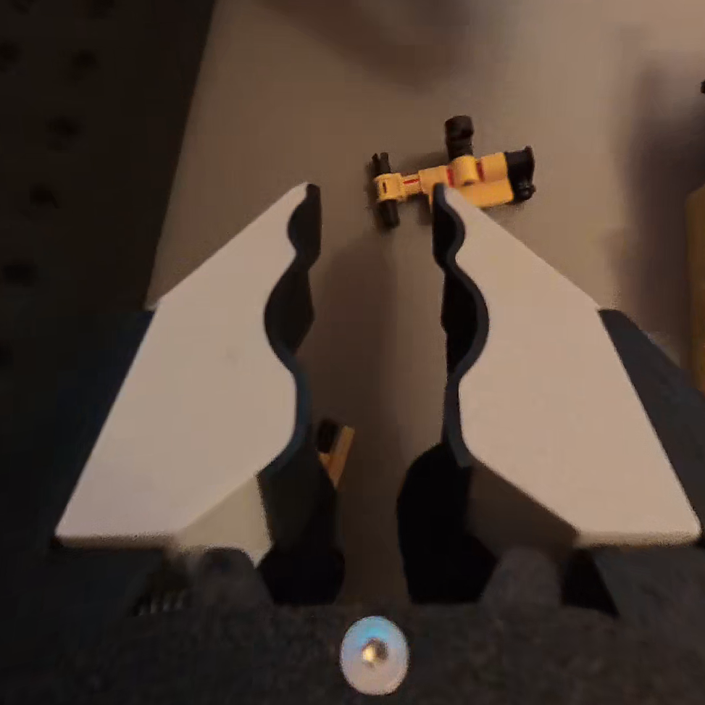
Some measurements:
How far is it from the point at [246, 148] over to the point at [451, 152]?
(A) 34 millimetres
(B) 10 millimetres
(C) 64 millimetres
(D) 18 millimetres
(C) 64 millimetres

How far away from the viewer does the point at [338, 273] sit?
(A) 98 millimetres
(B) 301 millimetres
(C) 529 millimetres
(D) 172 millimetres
(D) 172 millimetres

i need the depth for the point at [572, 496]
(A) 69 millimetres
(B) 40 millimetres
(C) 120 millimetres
(A) 69 millimetres

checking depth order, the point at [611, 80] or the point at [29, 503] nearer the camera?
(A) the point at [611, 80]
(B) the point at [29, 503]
(B) the point at [29, 503]

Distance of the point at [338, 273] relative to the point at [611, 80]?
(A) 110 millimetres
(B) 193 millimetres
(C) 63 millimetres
(A) 110 millimetres

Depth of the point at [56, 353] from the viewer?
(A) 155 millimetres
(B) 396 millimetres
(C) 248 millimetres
(A) 155 millimetres

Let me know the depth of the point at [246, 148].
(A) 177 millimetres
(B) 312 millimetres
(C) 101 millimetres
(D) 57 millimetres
(A) 177 millimetres

